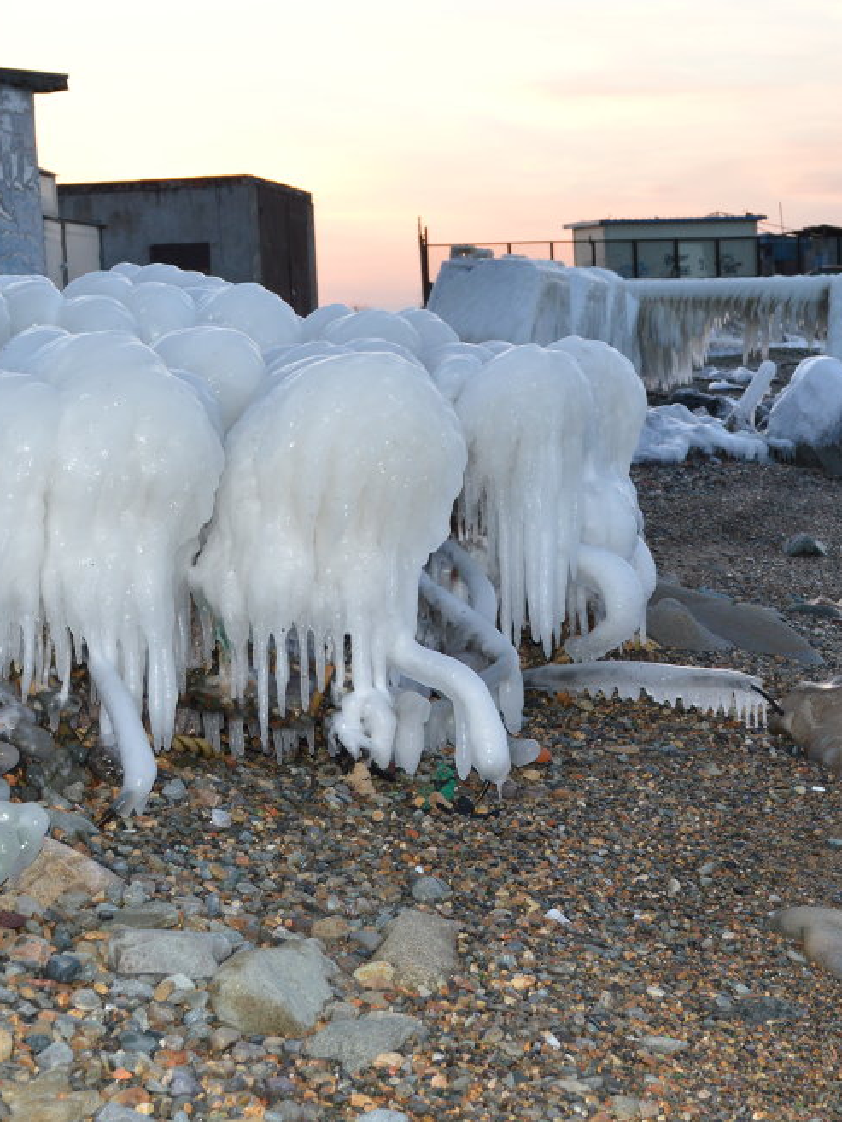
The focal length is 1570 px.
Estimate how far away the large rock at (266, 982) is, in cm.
470.7
